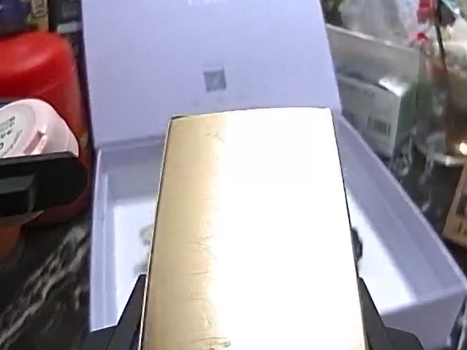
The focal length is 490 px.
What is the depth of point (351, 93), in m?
0.48
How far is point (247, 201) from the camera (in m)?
0.11
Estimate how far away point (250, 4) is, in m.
0.44
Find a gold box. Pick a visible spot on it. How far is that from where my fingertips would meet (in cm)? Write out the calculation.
Where the fingertips would meet: pixel (256, 294), depth ≈ 12.9 cm
Gold box: pixel (254, 307), depth ≈ 9.5 cm
Ahead = object depth − fingertip depth = 9.5 − 12.9 = -3.4 cm
Right of the fingertips ≈ -0.1 cm
Down from the fingertips ≈ -0.7 cm
Straight-line distance = √(ahead² + right² + down²) = √((-3.4)² + (-0.1)² + (-0.7)²) = 3.5 cm
